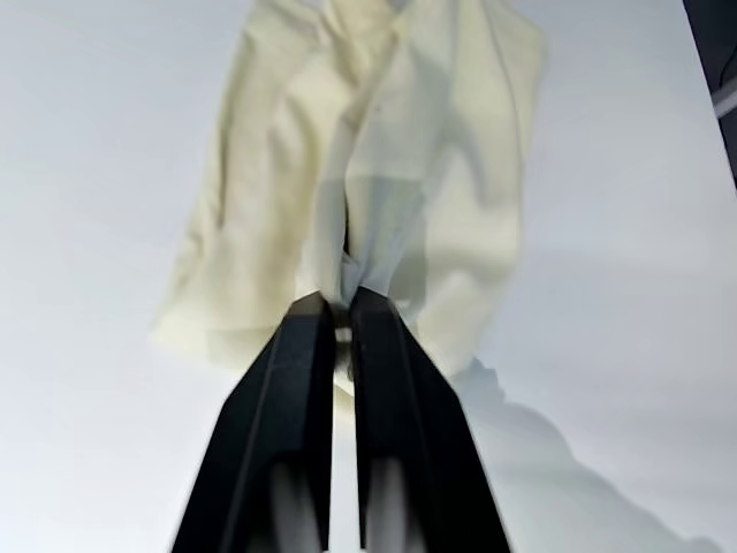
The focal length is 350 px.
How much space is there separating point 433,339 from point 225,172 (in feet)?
0.450

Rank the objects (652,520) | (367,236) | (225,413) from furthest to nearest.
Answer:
(652,520) → (367,236) → (225,413)

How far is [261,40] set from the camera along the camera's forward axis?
203mm

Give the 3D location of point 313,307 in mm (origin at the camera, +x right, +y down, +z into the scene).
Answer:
(-12, 3, 79)

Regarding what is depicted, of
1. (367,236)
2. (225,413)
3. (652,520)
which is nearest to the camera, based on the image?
(225,413)

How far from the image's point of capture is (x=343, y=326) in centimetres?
8.5

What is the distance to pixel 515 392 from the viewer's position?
167 millimetres

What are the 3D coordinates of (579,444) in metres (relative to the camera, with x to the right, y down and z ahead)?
(0.101, 0.072, 0.166)

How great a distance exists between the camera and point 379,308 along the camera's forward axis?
0.077 m

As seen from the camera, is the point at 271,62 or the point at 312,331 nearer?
the point at 312,331

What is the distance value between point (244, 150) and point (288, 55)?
0.063 m

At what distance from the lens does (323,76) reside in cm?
18.7

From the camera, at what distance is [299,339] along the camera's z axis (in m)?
0.071

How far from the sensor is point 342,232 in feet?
0.297

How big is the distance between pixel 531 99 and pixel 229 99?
0.569 feet

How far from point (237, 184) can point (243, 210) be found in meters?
0.017

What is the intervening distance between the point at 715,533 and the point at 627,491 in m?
0.048

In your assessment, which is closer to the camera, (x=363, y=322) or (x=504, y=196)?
(x=363, y=322)

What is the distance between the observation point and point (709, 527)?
16.0cm

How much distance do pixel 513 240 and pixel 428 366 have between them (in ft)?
0.419

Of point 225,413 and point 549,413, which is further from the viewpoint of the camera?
point 549,413

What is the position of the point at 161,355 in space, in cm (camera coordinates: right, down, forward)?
(-9.5, 2.9, 16.1)

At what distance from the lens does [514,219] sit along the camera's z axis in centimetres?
17.2
